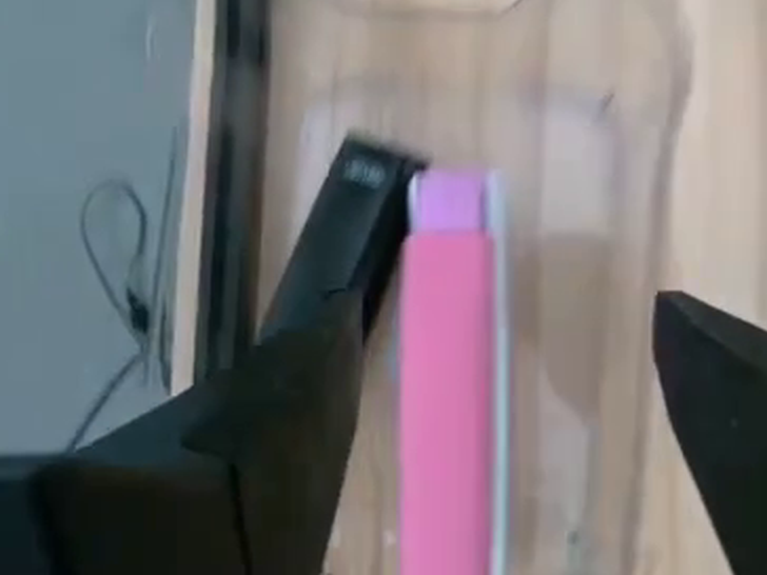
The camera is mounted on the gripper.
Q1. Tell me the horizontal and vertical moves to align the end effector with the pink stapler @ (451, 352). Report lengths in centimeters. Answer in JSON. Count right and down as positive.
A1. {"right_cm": -1.1, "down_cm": 6.9}

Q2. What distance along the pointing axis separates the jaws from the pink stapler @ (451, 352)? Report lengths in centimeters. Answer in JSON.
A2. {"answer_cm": 10.4}

